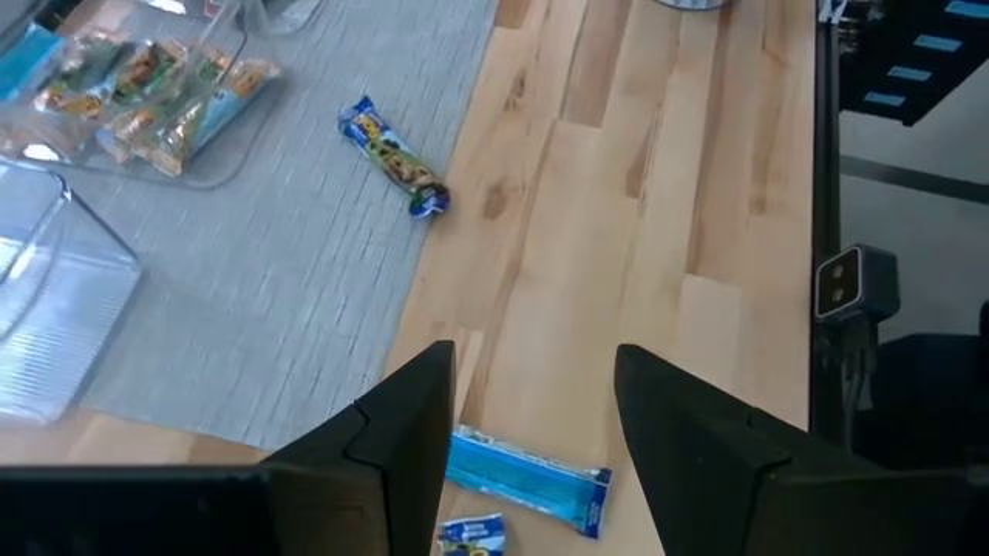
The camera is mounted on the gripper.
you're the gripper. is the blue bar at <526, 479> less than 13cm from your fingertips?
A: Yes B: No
B

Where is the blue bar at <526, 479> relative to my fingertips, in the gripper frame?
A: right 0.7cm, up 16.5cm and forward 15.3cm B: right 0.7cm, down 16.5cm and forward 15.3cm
B

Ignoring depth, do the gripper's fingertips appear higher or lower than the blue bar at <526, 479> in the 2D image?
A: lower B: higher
B

